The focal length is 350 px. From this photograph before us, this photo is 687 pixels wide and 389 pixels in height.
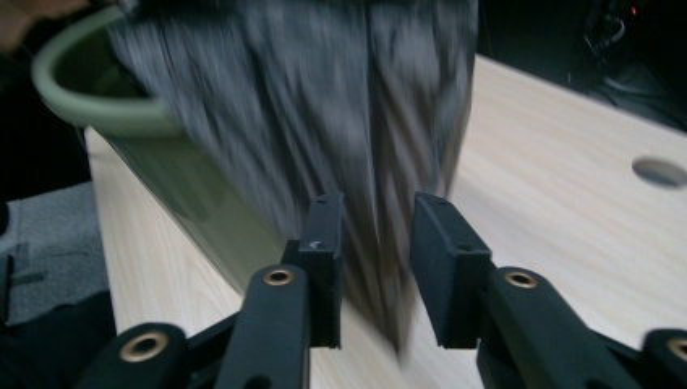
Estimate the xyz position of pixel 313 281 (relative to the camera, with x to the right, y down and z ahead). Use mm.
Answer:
(-6, 18, 73)

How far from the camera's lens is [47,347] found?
1.158ft

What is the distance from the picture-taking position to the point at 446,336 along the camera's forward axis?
7.6cm

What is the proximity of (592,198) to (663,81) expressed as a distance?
1.826 meters

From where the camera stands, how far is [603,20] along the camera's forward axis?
1.545 meters

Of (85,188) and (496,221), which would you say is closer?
(496,221)

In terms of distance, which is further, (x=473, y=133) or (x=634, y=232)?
(x=473, y=133)

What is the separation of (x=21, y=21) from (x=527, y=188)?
1.607 ft

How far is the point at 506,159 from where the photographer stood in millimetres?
398

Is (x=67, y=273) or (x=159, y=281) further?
(x=67, y=273)

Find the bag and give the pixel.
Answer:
(324, 98)

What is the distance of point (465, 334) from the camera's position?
2.97 inches

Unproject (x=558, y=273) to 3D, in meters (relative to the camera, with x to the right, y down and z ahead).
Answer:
(0.178, 0.065, 0.289)

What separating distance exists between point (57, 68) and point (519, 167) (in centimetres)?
40.1

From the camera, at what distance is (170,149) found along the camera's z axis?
171mm

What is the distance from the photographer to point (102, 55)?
0.229 meters

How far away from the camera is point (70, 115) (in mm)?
157

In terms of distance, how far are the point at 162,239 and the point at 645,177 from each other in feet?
1.631
